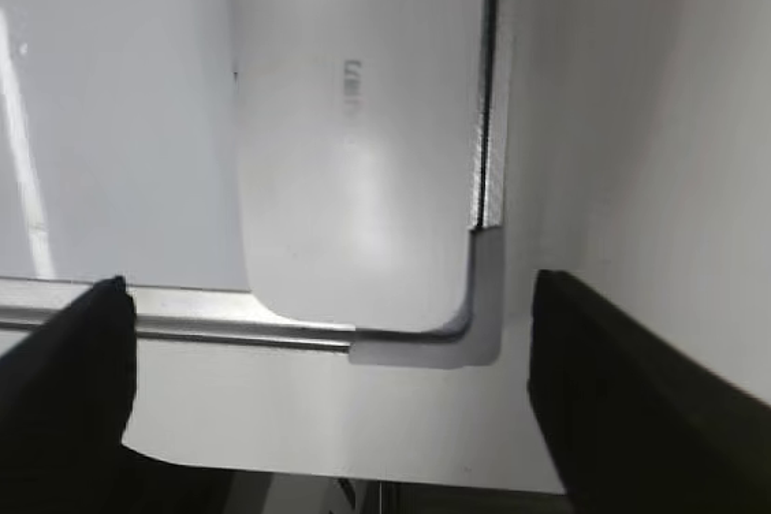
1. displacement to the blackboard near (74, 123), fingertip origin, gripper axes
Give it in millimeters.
The blackboard near (74, 123) is 80 mm left, 0 mm up and 106 mm forward.
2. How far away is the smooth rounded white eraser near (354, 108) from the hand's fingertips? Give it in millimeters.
65 mm away.
